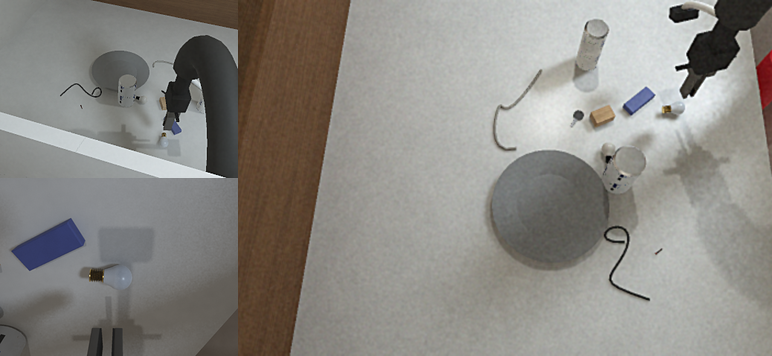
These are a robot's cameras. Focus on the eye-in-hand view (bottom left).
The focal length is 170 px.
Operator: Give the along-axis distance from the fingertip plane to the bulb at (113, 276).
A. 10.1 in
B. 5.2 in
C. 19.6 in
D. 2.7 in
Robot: D.
